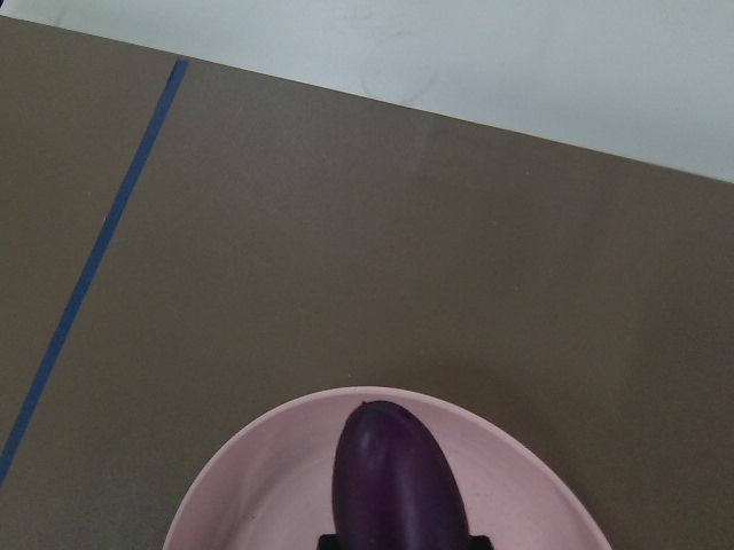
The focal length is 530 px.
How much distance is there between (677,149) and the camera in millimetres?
320

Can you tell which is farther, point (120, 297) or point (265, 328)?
point (120, 297)

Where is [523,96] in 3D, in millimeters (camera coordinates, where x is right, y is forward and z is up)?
(106, 360, 122)

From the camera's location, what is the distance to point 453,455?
0.752 ft

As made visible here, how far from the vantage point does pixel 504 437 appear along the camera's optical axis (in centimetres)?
20.7

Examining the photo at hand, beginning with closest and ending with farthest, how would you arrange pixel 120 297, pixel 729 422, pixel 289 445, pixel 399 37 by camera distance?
pixel 729 422, pixel 289 445, pixel 120 297, pixel 399 37

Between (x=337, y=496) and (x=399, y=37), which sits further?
(x=399, y=37)

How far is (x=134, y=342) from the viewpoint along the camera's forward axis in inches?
12.08

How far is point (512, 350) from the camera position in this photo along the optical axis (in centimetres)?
23.8

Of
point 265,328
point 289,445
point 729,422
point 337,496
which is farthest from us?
point 265,328

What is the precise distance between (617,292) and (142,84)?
307mm

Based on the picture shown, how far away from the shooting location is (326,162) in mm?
288

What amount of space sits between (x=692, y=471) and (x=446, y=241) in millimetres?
138

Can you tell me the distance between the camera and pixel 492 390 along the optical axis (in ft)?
0.778

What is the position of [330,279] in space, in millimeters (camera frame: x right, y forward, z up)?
(-19, 274, -1)

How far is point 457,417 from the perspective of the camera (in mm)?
214

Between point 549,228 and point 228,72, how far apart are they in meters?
0.211

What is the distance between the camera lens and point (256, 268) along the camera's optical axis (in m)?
0.290

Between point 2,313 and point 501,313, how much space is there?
0.316m

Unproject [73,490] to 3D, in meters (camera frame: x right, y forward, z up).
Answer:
(-0.166, 0.300, -0.121)

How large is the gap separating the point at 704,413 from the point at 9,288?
39.5cm

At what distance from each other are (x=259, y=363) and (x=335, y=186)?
0.102 meters
